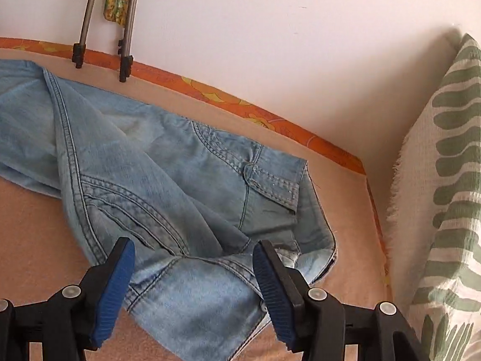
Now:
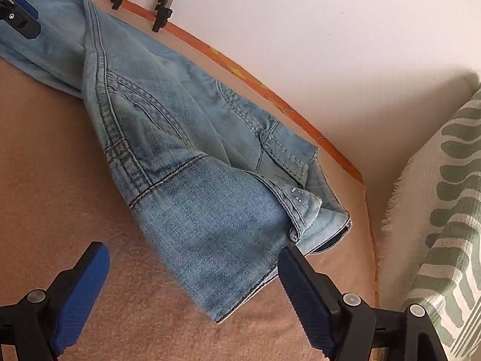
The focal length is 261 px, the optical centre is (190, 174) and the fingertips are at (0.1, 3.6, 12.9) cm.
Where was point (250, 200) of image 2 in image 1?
[220, 288]
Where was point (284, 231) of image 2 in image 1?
[255, 304]
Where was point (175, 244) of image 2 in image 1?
[168, 333]
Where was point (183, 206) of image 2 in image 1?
[166, 305]
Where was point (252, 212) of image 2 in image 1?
[225, 296]
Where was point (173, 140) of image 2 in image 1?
[147, 254]
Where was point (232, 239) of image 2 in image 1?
[211, 320]
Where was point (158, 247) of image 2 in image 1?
[155, 337]
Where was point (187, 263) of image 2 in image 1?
[179, 344]
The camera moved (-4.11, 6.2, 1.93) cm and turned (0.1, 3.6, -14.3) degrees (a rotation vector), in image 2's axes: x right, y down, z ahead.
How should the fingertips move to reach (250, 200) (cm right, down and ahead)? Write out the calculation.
Same point in image 1: (220, 288)
Lens distortion: too large to triangulate
Depth by eye ≈ 14.0 cm
Right of the camera = (x - centre x) × depth / focal length = (250 - 190) × 14.0 / 261 = 3.2 cm
Down from the camera = (y - centre y) × depth / focal length = (200 - 174) × 14.0 / 261 = 1.4 cm
From the fingertips = (right, down, depth) - fingertips = (3.2, 1.4, 14.0) - (0.1, 3.6, 12.9) = (3.1, -2.2, 1.1) cm
Between the fingers? no
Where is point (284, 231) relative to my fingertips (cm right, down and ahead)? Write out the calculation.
Same point in image 1: (255, 304)
Lens distortion: too large to triangulate
Depth by eye ≈ 14.2 cm
Right of the camera ≈ 5.4 cm
Down from the camera ≈ 3.3 cm
From the fingertips = (right, down, depth) - fingertips = (5.4, 3.3, 14.2) - (0.1, 3.6, 12.9) = (5.3, -0.3, 1.3) cm
Between the fingers? no
